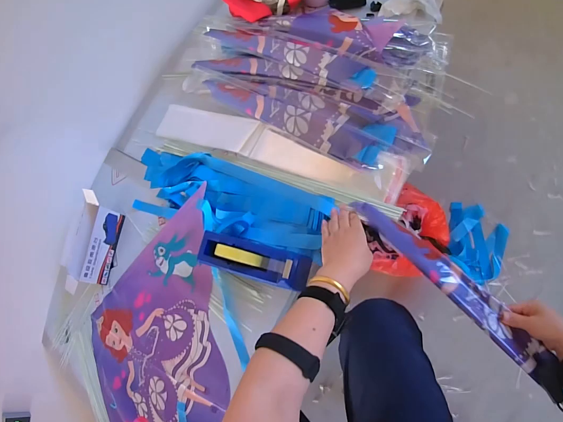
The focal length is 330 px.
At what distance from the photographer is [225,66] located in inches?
32.57

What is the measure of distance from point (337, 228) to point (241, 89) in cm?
45.5

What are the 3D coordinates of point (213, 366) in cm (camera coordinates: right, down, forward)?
(-15.7, 33.9, 65.2)

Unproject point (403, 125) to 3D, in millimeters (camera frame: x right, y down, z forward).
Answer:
(253, -181, 633)

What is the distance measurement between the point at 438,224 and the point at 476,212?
0.213 metres

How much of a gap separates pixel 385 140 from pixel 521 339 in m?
0.460

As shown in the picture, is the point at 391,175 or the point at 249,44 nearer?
the point at 391,175

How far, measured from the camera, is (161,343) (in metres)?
0.725

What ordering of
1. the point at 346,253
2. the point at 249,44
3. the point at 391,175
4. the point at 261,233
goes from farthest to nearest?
the point at 249,44, the point at 261,233, the point at 391,175, the point at 346,253

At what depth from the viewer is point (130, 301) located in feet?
2.599

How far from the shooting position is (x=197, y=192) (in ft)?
2.522

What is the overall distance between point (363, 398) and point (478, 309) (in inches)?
9.25

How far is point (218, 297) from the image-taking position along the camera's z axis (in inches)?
27.29

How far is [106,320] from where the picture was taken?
811mm

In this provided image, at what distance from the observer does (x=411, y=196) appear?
0.844 m

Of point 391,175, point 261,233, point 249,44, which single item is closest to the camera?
point 391,175

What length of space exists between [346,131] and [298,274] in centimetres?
30.8

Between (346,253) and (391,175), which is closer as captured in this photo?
(346,253)

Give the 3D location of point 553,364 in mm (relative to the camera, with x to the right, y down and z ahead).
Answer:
(405, 231, 320)

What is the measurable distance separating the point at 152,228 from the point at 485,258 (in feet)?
3.327

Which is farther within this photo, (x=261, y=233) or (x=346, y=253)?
(x=261, y=233)

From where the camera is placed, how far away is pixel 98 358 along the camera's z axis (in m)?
0.785

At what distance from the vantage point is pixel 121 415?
0.714 m
